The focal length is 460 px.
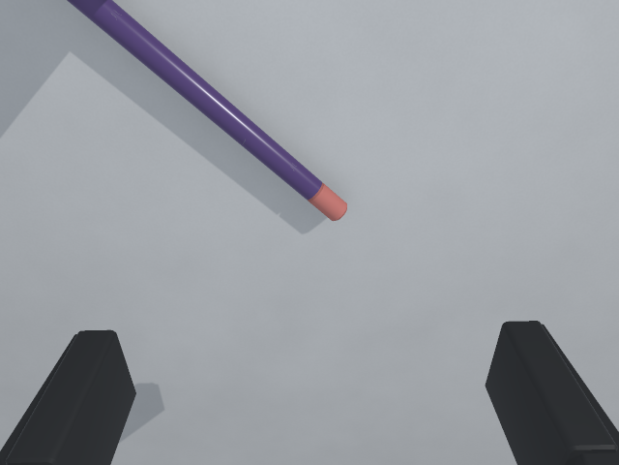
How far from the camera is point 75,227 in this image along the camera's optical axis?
0.599ft

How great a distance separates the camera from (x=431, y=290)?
200mm

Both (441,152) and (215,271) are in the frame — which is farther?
(215,271)

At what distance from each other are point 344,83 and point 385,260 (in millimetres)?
75

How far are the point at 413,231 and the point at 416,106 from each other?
50 mm

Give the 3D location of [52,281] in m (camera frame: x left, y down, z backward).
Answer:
(0.110, 0.021, -0.198)

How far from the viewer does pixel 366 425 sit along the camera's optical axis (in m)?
0.253

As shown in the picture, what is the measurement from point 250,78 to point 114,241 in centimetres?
8.8

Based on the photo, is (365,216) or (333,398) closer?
(365,216)

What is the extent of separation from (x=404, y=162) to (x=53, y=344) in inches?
7.17

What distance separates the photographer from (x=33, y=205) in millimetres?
177

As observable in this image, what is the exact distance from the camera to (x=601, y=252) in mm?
188

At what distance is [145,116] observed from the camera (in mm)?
158

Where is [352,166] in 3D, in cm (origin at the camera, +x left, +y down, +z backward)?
(-1.6, -2.4, -16.8)

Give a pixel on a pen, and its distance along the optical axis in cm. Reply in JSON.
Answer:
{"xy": [210, 103], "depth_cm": 14.6}

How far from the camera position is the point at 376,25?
0.142 meters

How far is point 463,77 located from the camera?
0.150 m

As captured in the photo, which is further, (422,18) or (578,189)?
(578,189)
